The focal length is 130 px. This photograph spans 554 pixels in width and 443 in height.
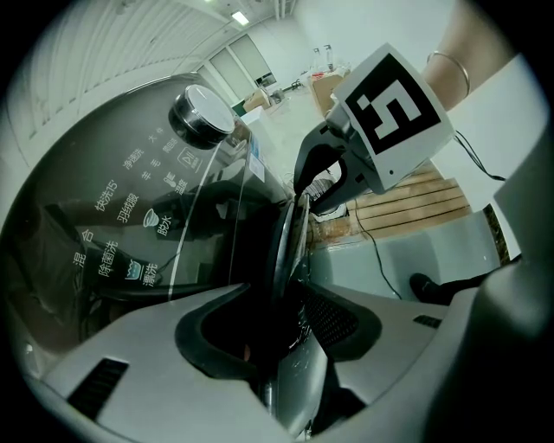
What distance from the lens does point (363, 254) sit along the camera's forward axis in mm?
732

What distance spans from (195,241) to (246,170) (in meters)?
0.110

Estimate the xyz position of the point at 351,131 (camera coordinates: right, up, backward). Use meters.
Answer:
(0.072, 0.087, -0.104)

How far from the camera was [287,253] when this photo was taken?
11.0 centimetres

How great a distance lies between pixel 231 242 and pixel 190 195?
51 millimetres

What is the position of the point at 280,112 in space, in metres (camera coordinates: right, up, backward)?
(0.092, 3.065, -3.173)

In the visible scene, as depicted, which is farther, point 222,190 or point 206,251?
point 222,190

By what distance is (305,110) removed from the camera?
2.546 m

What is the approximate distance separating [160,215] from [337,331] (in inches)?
4.75

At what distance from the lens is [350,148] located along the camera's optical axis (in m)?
0.127

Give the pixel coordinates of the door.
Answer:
(290,246)

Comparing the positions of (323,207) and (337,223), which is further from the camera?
(337,223)

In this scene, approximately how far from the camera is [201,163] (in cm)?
9.5

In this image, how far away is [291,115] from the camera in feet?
9.011

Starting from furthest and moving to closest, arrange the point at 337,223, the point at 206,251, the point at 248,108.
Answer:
the point at 248,108
the point at 337,223
the point at 206,251

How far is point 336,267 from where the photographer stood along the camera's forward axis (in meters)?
0.778

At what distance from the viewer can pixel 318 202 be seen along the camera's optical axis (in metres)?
0.191

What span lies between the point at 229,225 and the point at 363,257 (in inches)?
34.71
